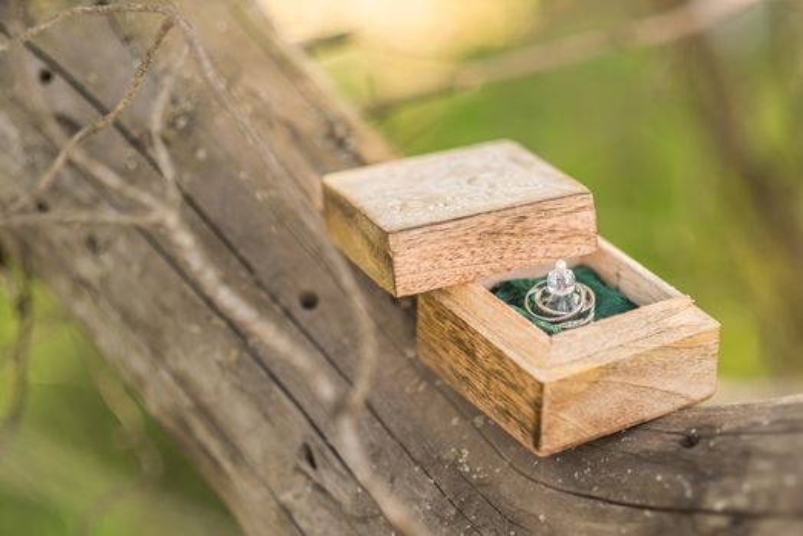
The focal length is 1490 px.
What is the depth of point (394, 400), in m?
0.485
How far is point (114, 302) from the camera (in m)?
0.534
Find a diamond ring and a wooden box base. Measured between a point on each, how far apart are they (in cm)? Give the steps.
Diamond ring: pixel (561, 299), depth ~ 45.1 cm
Wooden box base: pixel (572, 360), depth ~ 42.4 cm
Gap in the image plane ~ 1.7 cm
Depth gap = 45.1 - 42.4 = 2.7 cm
Distance = sqrt(gap in the image plane**2 + depth gap**2) = sqrt(1.7**2 + 2.7**2) = 3.2 cm
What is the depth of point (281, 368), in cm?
50.2
